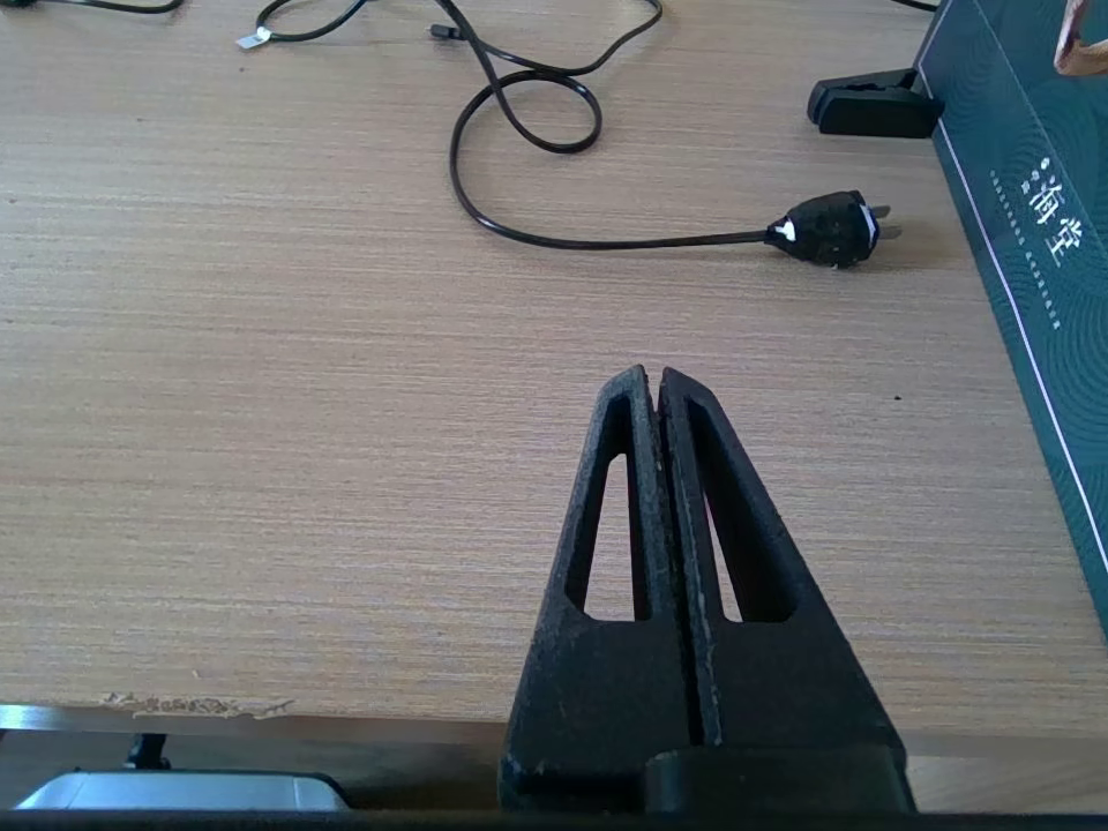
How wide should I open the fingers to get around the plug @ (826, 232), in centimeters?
3.4 centimeters.
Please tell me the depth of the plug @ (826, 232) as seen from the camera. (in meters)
0.332 meters.
